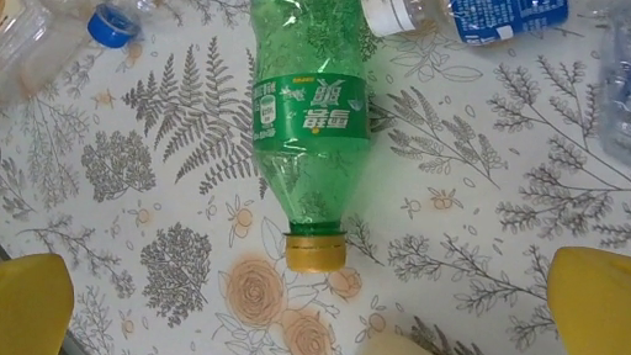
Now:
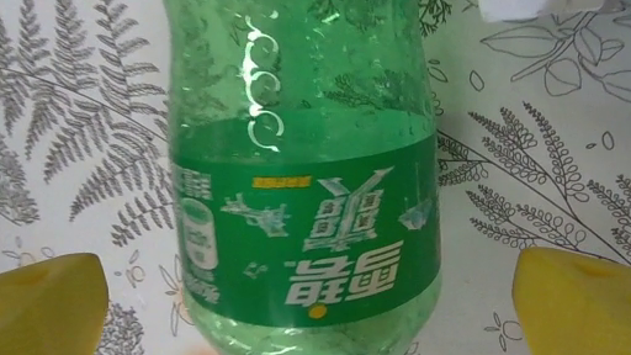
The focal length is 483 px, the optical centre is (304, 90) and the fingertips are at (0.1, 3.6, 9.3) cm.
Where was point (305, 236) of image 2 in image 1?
[311, 99]
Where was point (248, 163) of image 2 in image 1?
[290, 74]
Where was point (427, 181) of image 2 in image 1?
[360, 94]
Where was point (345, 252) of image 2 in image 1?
[326, 107]
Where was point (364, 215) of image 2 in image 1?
[333, 95]
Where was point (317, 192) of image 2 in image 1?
[316, 83]
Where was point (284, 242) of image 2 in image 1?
[303, 102]
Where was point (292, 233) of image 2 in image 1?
[306, 98]
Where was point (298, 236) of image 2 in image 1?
[308, 99]
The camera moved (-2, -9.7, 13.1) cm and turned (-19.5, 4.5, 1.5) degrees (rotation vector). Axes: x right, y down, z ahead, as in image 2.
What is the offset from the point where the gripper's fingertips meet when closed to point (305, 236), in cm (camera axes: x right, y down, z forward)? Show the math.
Same point in image 1: (311, 99)
Lens distortion: small
Corrected for the turn = (311, 99) rotated by (19.5, -4.5, -1.5) degrees = (270, -71)
Shift in y = -71 - 236 = -307 px
Pixels from centre = -71 - 90 = -161 px
Depth = (focal length * move down - pixels from centre * move ahead) / shift = (483 * (-9.7) - (-161) * 13.1) / (-307) = (-4685.1 - (-2109.1)) / (-307) = -2576 / (-307) = 8.4 cm
Right of the camera = (x - centre x) * depth / focal length = (305 - 304) * 8.4 / 483 = 0.0 cm
Down from the camera = (y - centre y) * depth / focal length = (236 - 90) * 8.4 / 483 = 2.5 cm
Offset = (right, down, depth) - fingertips = (0.0, 2.5, 8.4) - (0.1, 3.6, 9.3) = (-0.1, -1.1, -0.9) cm
Between the fingers? maybe
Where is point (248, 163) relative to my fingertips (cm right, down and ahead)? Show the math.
Same point in image 1: (290, 74)
Lens distortion: small
Corrected for the turn = (290, 74) rotated by (19.5, -4.5, -1.5) degrees = (246, -99)
Shift in y = -99 - 163 = -262 px
Pixels from centre = -99 - 90 = -189 px
Depth = (focal length * move down - pixels from centre * move ahead) / shift = (483 * (-9.7) - (-189) * 13.1) / (-262) = (-4685.1 - (-2475.9)) / (-262) = -2209.2 / (-262) = 8.4 cm
Right of the camera = (x - centre x) * depth / focal length = (248 - 304) * 8.4 / 483 = -1.0 cm
Down from the camera = (y - centre y) * depth / focal length = (163 - 90) * 8.4 / 483 = 1.3 cm
Offset = (right, down, depth) - fingertips = (-1.0, 1.3, 8.4) - (0.1, 3.6, 9.3) = (-1.1, -2.3, -0.9) cm
Between the fingers? no
